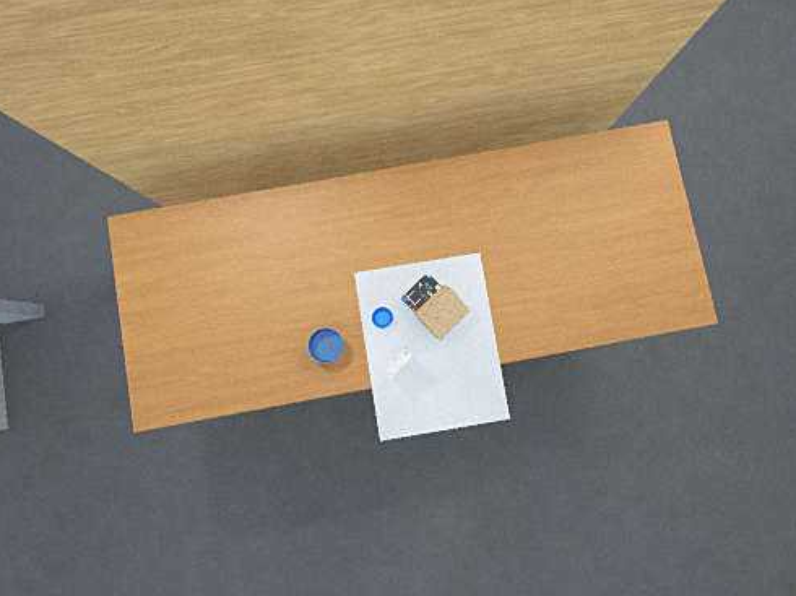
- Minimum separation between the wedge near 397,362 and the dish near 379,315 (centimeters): 6.9 centimetres
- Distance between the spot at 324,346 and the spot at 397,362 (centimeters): 18.8 centimetres
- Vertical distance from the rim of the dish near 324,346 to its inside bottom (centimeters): 3.0 centimetres
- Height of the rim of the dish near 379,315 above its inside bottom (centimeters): 1.3 centimetres
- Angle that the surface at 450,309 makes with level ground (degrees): 28°
